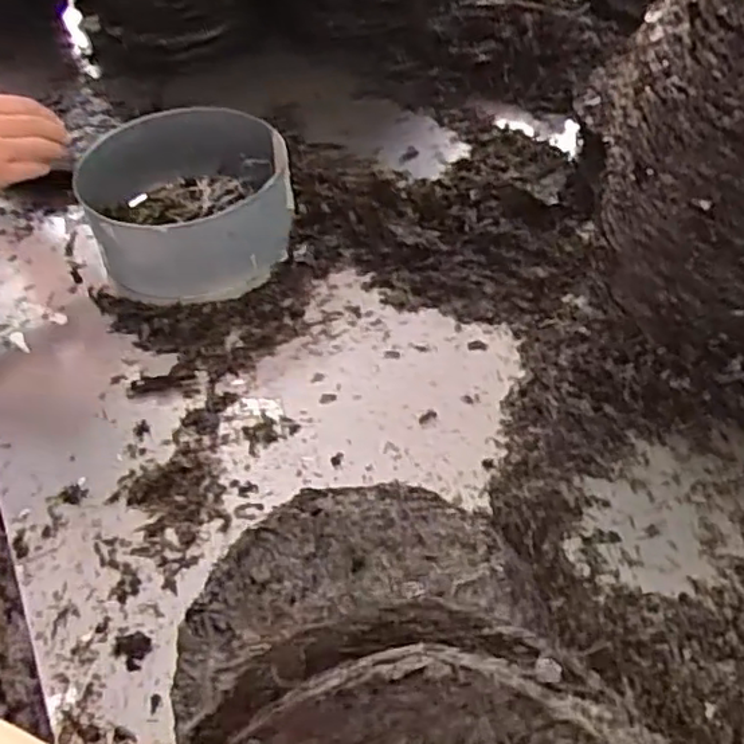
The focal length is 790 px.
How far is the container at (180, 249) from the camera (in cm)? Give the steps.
Endpoints: (74, 195), (293, 195)
Real span ≈ 21.5 cm
Span in the image = 293 - 74 = 219 px
Depth = focal length * real span / span in the image = 790 * 21.5 / 219 = 77.6 cm
